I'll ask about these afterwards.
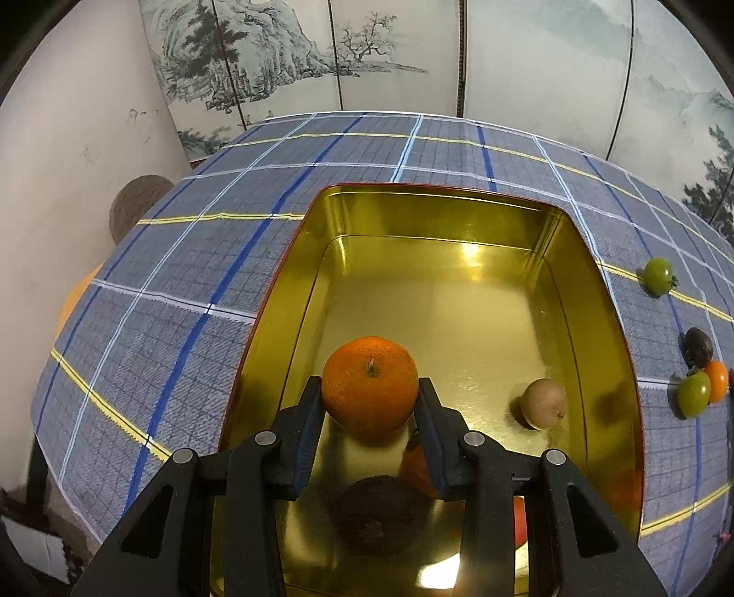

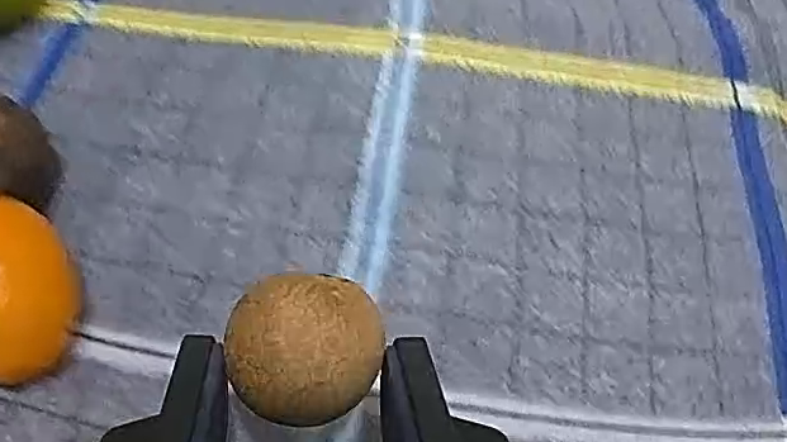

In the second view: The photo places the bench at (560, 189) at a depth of 192 mm.
